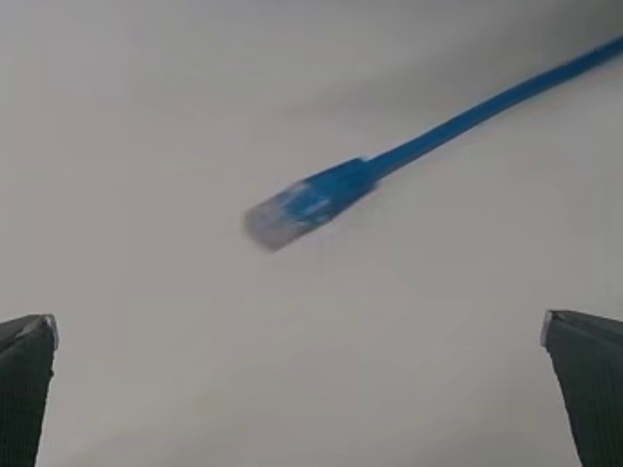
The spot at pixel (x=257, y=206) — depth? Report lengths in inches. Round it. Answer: 8 in.
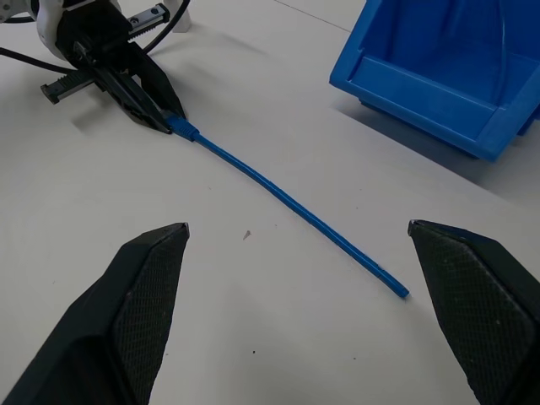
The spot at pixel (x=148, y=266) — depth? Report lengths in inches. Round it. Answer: 3 in.
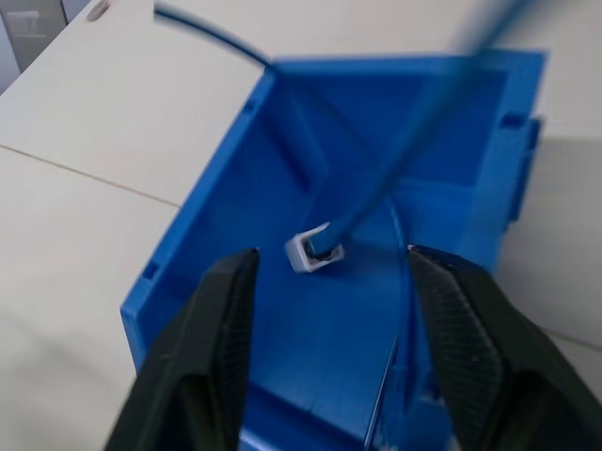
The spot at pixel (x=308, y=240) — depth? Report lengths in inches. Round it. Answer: 9 in.
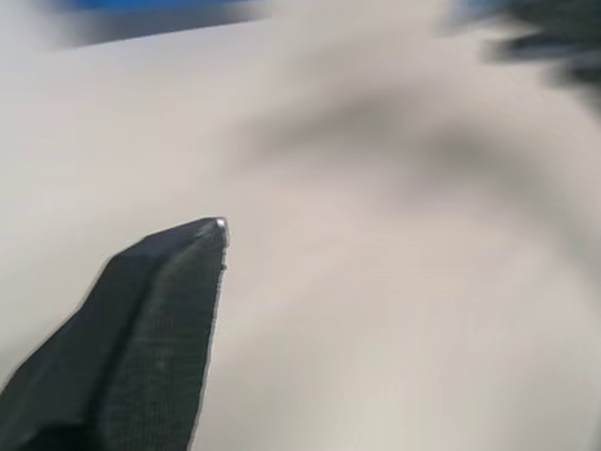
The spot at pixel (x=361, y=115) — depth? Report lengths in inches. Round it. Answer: 12 in.
